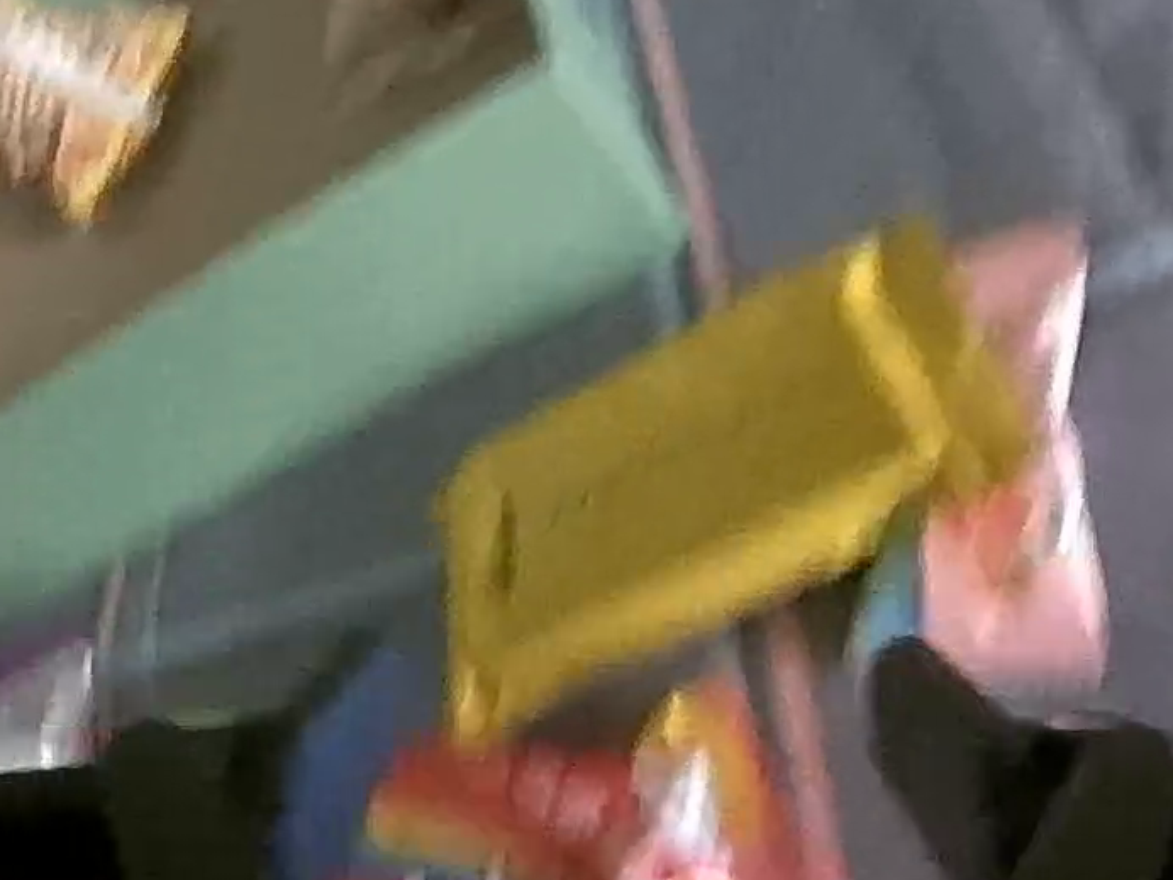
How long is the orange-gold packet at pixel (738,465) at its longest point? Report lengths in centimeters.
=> 10.0 cm.
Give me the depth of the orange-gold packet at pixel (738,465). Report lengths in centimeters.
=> 20.3 cm.
